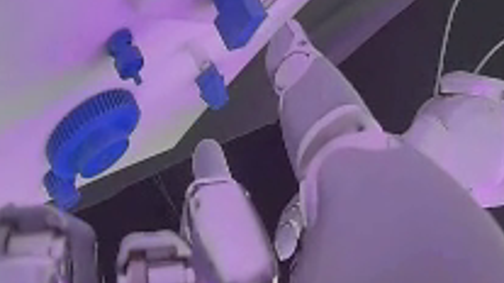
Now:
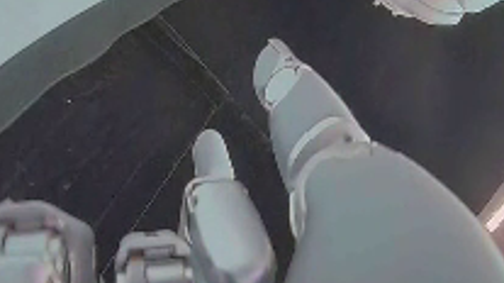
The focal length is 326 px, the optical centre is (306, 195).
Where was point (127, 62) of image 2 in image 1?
hidden
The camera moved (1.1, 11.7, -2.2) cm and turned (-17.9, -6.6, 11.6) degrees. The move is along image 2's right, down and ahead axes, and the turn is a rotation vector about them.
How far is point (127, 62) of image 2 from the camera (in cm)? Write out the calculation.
In image 1: hidden, so can't triangulate
Depth ≈ 81.3 cm
